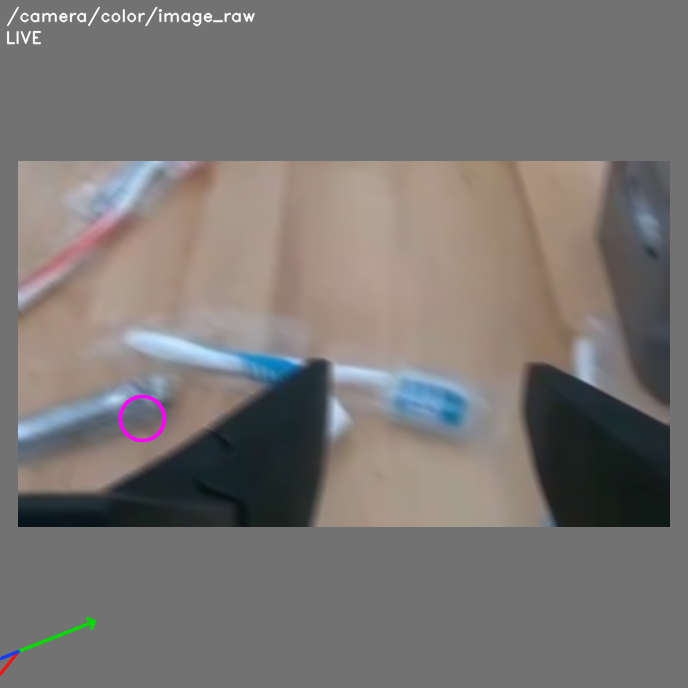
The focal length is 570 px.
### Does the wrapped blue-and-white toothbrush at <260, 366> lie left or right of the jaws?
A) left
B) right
A

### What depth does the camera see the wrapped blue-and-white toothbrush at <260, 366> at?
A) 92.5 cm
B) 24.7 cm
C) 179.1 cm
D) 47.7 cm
B

